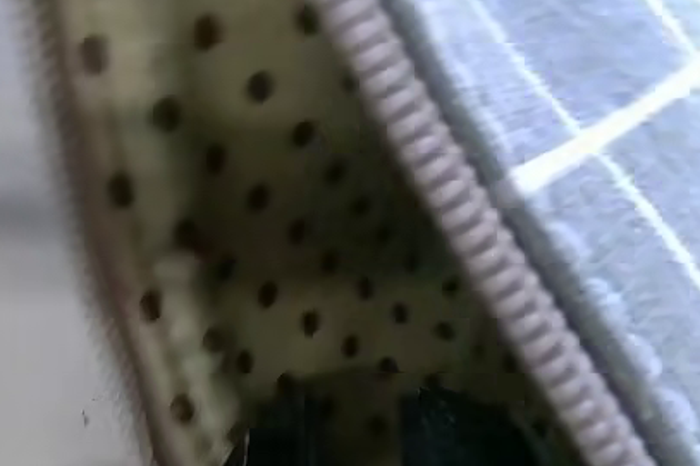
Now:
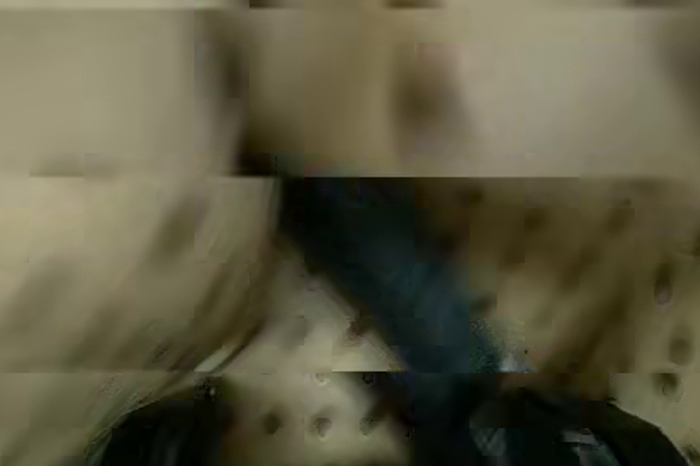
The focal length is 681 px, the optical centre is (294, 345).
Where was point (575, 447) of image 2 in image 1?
on the gripper
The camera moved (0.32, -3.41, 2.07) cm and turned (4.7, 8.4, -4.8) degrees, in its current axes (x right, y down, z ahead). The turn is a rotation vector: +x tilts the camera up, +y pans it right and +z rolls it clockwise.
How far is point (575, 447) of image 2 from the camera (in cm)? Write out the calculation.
Match in image 1: it moves with the camera, so can't triangulate
Depth by eye ≈ 7.2 cm
